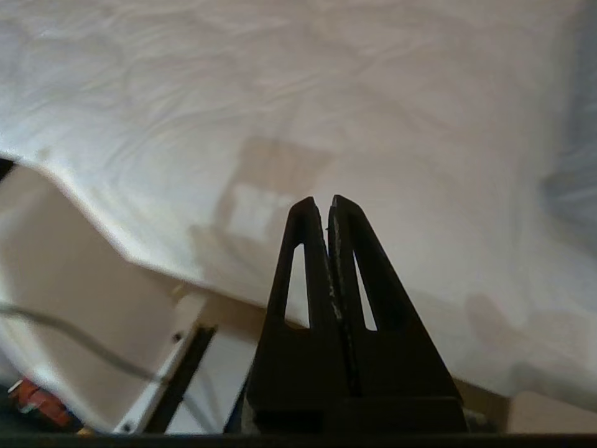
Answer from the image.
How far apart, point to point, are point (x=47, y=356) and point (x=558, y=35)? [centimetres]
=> 88.5
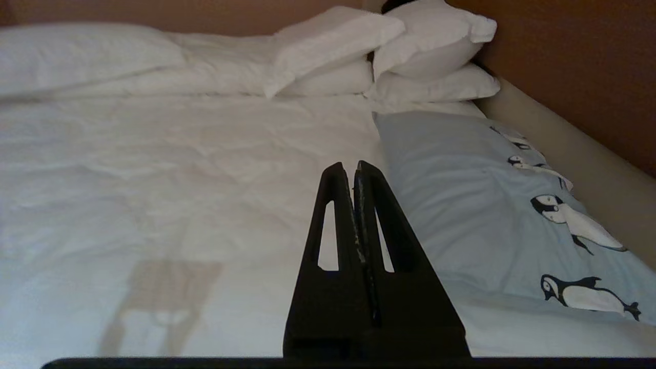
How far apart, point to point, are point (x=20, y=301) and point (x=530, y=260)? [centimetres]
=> 73.4
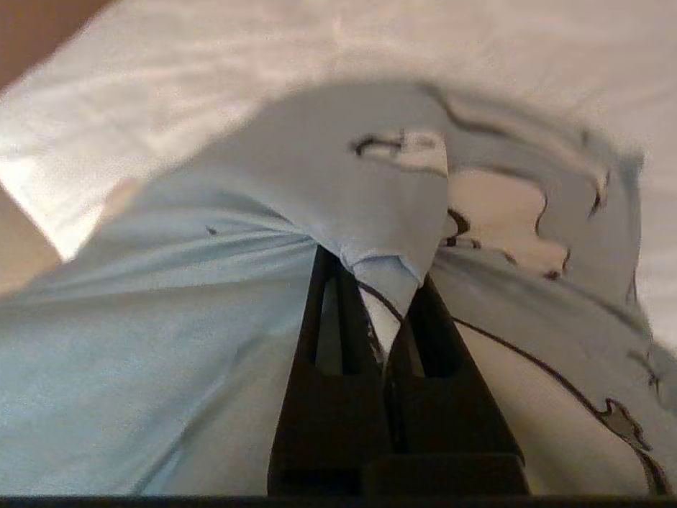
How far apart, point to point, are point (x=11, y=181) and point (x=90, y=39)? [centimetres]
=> 24.1
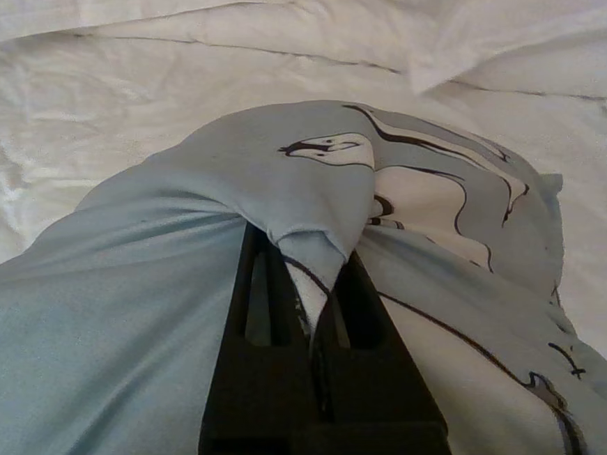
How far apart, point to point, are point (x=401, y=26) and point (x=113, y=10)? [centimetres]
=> 65.7
